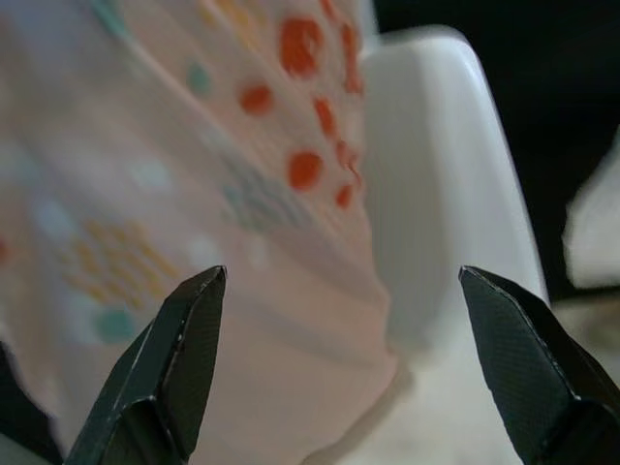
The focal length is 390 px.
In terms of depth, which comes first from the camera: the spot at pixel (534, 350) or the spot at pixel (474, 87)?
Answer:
The spot at pixel (534, 350)
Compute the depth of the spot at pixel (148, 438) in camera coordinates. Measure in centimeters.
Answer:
6.9 cm
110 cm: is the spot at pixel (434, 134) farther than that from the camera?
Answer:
No
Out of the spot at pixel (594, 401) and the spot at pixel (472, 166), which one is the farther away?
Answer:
The spot at pixel (472, 166)
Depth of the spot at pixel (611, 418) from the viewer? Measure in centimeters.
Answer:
6.5 cm
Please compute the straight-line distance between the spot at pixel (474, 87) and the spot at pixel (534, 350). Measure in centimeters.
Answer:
44.4 cm
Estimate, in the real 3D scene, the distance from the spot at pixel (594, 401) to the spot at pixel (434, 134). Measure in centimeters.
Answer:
45.2 cm
